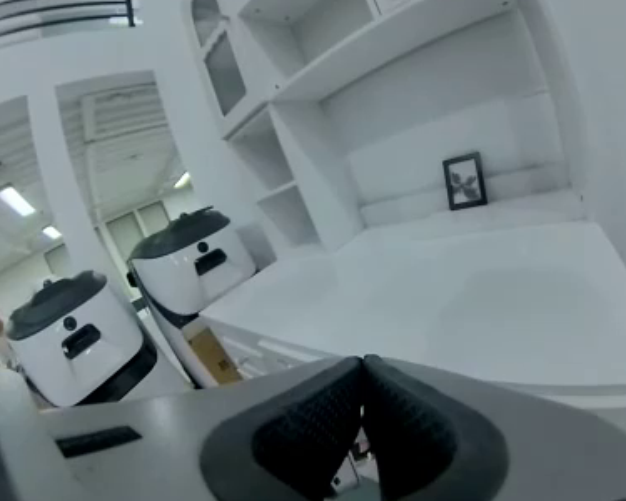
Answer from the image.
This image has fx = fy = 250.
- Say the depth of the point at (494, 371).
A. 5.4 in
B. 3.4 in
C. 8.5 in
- C
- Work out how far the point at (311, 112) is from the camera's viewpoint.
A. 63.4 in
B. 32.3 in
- B
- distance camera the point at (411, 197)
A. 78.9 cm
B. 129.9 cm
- A
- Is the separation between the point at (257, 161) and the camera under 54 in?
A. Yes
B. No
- A
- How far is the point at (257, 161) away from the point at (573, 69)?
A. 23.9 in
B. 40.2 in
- B
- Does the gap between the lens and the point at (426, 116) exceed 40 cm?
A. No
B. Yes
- B
